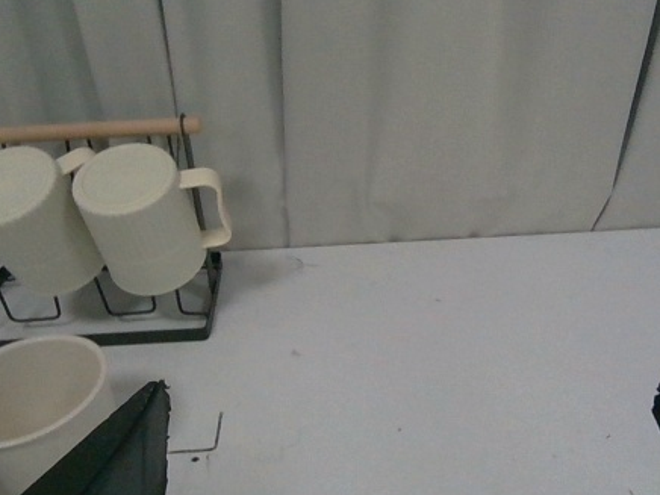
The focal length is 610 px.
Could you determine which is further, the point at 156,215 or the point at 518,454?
the point at 156,215

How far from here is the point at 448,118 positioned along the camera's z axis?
56.6cm

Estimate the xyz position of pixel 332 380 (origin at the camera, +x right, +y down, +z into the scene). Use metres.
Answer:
(0.002, 0.105, 0.474)

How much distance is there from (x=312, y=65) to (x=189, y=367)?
27.5cm

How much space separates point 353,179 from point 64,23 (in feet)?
0.946

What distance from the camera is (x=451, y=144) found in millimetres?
583

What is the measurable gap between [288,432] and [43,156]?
270mm

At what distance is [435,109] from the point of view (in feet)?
1.834

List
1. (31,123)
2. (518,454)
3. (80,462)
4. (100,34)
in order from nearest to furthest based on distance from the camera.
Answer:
1. (80,462)
2. (518,454)
3. (100,34)
4. (31,123)

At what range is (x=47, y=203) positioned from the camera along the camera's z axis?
1.403 ft

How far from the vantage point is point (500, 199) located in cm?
63.0

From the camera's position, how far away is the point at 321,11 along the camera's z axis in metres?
0.494

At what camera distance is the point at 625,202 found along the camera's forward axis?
63.6 cm

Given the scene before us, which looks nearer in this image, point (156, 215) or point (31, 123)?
point (156, 215)

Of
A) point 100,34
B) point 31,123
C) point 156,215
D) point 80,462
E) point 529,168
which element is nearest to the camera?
point 80,462

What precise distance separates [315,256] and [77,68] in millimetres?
288

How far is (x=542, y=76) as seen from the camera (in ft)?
1.781

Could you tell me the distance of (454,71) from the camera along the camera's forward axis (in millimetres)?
539

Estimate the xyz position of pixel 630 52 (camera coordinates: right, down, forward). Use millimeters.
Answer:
(266, -173, 526)

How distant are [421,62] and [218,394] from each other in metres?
0.329

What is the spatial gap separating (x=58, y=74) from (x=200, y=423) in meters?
0.323

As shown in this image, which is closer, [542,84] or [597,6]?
[597,6]

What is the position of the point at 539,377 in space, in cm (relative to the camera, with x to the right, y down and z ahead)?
(16.5, 10.2, 47.0)
